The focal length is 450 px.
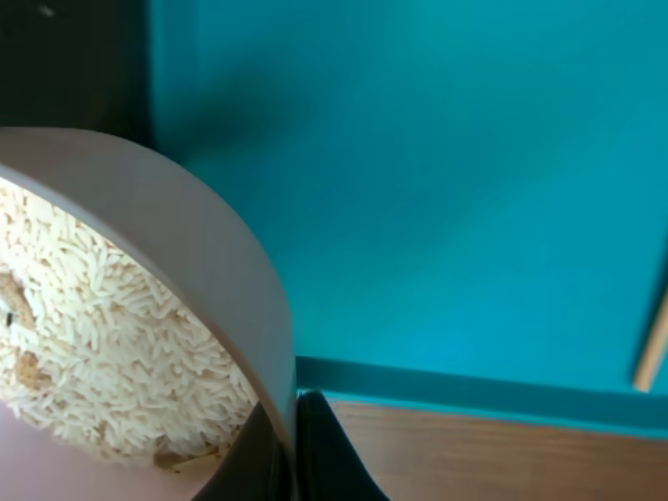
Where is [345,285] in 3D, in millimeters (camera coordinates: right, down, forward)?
(5, 18, 235)

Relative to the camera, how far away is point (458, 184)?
0.704 feet

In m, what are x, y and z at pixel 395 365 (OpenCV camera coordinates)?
(0.033, 0.063, 0.253)

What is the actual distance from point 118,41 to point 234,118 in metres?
0.062

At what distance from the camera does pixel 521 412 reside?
0.246 metres

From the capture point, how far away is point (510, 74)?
19.7cm

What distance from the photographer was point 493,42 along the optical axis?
19.2cm

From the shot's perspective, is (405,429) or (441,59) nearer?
(441,59)

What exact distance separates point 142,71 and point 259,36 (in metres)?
0.056

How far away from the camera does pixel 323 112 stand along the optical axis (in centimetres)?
20.4

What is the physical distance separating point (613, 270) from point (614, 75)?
0.090 metres

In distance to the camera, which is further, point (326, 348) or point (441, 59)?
point (326, 348)

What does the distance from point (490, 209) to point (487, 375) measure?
3.72 inches

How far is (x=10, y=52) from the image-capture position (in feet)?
0.644

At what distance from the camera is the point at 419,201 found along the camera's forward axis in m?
0.218

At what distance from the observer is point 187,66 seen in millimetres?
197

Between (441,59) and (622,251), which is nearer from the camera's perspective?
(441,59)

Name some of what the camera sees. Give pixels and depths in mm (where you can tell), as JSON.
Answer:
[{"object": "rice bowl", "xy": [125, 176]}, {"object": "teal tray", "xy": [475, 166], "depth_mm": 212}]
